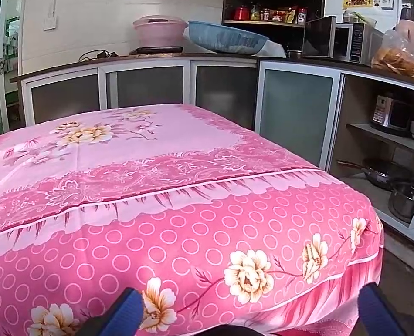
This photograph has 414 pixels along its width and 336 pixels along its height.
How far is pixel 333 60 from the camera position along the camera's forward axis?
1.25m

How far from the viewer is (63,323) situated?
0.15m

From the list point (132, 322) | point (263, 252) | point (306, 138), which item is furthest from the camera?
point (306, 138)

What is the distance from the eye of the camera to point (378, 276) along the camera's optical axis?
0.33m

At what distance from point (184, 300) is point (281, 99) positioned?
1.45m

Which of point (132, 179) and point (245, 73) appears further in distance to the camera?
point (245, 73)

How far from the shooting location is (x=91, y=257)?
0.19 metres

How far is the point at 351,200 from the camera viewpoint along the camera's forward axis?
0.31 meters

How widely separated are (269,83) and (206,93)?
15.14 inches

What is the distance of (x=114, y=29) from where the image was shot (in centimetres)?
166.0

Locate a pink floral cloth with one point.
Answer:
(120,187)

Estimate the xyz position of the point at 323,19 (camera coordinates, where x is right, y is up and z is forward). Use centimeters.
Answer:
(59.3, 85.9, 122.7)

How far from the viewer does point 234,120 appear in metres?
1.74

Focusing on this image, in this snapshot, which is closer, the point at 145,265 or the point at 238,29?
the point at 145,265

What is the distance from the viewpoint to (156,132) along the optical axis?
1.849 feet

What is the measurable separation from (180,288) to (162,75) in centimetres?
137.1

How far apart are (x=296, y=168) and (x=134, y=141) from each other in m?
0.30

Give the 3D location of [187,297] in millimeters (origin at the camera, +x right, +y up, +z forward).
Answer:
(-18, -100, 192)
